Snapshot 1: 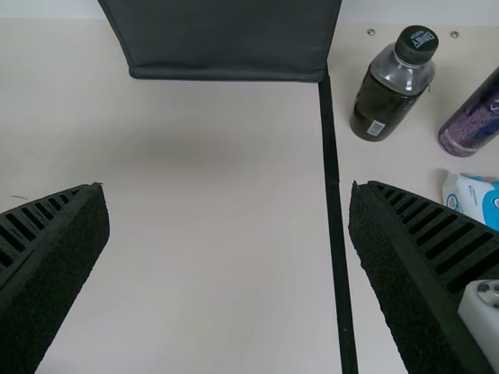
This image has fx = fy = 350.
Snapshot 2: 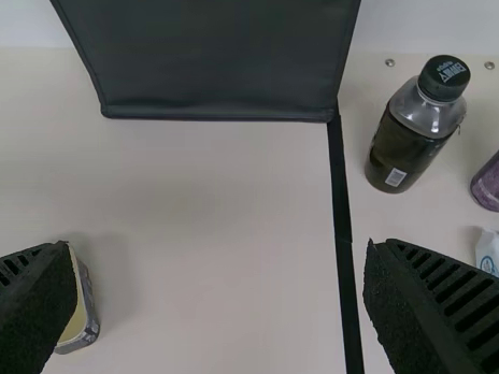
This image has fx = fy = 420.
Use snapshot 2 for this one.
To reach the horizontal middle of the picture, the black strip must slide left.
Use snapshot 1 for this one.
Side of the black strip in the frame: right.
